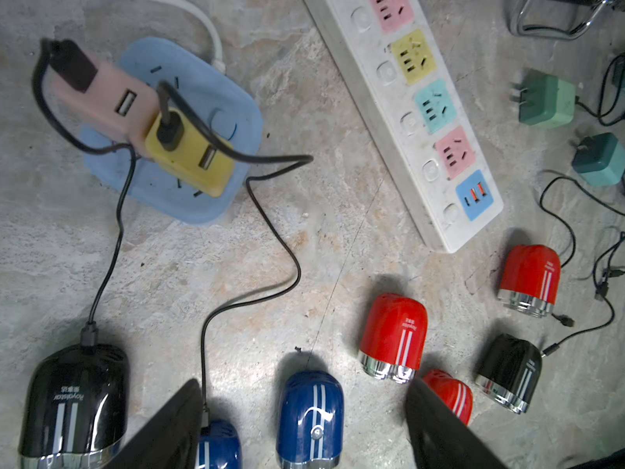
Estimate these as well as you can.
Q1. 42 millimeters forward along the gripper axis — would that still leave it short of the yellow adapter at (x=194, y=163)? Return a boolean.
A1. true

Q2. 100 millimeters forward along the gripper axis — would that still leave it short of the blue shaver at (x=217, y=444)? Return a boolean.
A2. false

Q3. 20 millimeters forward along the gripper axis — would that still leave it short of the black shaver at (x=73, y=405)? Return a boolean.
A3. true

Q4. 300 millimeters forward along the gripper axis — would that still leave it short of the blue socket block at (x=217, y=96)? Return a boolean.
A4. false

Q5. 100 millimeters forward along the gripper axis — would that still leave it short of the pink adapter at (x=104, y=96)? Return a boolean.
A5. false

Q6. Verify: TCP axis passes within 40 millimeters of the yellow adapter at (x=194, y=163). Return a boolean.
A6. false

Q7. To center the blue socket block at (x=217, y=96) on the gripper's axis, what sideways and vertical motion is required?
A7. left: 59 millimeters, up: 89 millimeters

